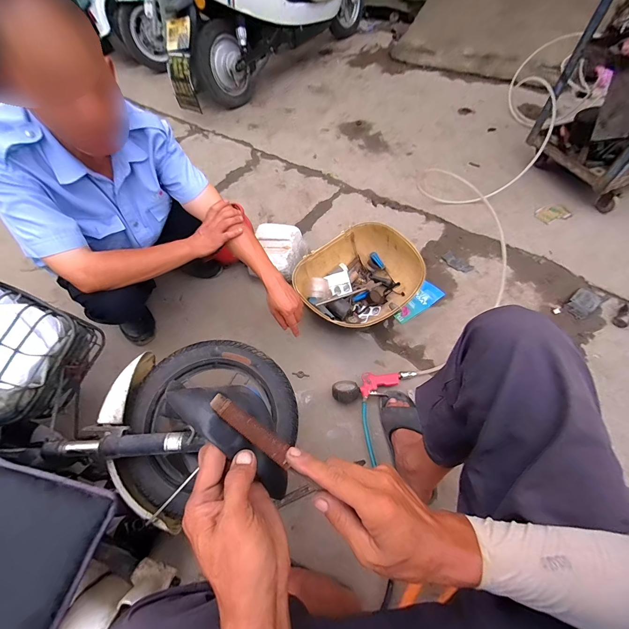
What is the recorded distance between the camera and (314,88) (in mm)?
1832

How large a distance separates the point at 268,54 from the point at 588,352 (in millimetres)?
2058

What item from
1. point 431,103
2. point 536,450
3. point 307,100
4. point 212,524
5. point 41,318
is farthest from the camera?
point 307,100

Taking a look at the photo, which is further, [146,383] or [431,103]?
[431,103]

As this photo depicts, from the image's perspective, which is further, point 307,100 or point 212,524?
point 307,100

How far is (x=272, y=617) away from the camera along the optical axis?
242mm

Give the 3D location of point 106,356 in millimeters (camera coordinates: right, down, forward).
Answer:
(-631, 127, 928)

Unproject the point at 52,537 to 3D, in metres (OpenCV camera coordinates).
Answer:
(-0.345, 0.294, 0.403)

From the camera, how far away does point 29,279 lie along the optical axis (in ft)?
3.662

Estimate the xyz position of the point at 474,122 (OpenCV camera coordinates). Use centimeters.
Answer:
(79.0, -94.7, 151.1)

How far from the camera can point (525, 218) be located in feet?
3.952

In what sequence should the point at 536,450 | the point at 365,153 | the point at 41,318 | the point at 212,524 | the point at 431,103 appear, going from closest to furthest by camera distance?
1. the point at 212,524
2. the point at 536,450
3. the point at 41,318
4. the point at 365,153
5. the point at 431,103

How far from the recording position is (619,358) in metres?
0.886

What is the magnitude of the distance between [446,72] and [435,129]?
0.586 meters

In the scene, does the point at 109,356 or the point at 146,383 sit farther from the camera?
the point at 109,356

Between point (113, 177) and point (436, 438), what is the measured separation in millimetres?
884

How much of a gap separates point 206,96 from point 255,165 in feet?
1.908

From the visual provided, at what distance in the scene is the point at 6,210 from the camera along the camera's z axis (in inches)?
22.90

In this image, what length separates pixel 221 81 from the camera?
1.639 metres

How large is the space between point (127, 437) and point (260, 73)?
6.762 feet

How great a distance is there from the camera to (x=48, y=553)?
1.296ft

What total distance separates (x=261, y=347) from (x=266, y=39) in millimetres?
1718

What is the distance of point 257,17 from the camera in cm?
154.1
